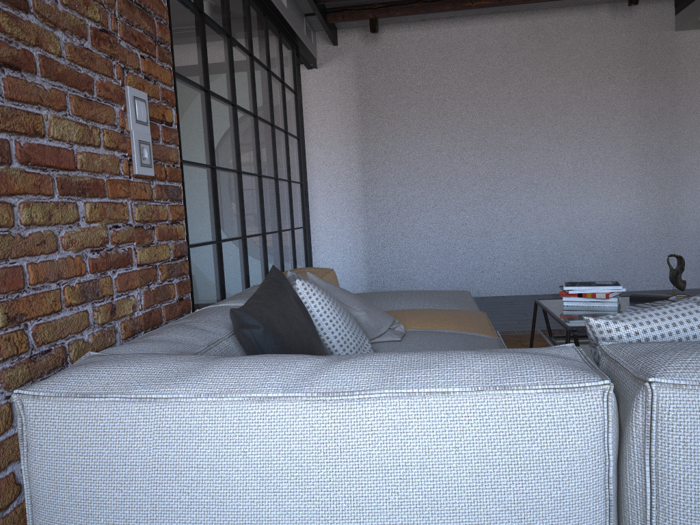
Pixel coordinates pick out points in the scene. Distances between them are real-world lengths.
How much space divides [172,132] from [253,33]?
82.2 inches

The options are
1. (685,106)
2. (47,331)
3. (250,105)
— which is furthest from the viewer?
(685,106)

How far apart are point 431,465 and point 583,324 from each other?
177cm

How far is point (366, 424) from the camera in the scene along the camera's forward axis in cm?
98

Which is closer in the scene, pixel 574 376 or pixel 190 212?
pixel 574 376

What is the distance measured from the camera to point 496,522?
37.2 inches

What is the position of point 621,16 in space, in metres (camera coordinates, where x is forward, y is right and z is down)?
(5.67, 2.53, -2.34)

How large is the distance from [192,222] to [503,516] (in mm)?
2123

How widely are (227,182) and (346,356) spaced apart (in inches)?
90.2

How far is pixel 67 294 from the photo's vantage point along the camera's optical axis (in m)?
1.44

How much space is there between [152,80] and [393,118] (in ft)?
14.1

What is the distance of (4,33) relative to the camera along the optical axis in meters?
1.27

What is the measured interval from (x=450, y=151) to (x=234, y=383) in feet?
17.2

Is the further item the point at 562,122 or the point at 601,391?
the point at 562,122

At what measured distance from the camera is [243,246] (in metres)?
3.49

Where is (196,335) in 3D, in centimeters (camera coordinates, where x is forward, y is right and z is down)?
(152, -38, 17)

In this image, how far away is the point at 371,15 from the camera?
17.4 ft

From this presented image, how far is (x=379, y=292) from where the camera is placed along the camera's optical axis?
12.7ft

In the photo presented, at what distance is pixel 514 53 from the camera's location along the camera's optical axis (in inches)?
229

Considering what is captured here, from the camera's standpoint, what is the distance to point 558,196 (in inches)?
232

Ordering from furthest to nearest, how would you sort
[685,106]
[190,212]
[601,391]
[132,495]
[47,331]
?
1. [685,106]
2. [190,212]
3. [47,331]
4. [132,495]
5. [601,391]

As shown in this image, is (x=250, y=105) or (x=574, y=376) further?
(x=250, y=105)

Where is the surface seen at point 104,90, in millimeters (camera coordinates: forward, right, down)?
(1652, -668, -479)
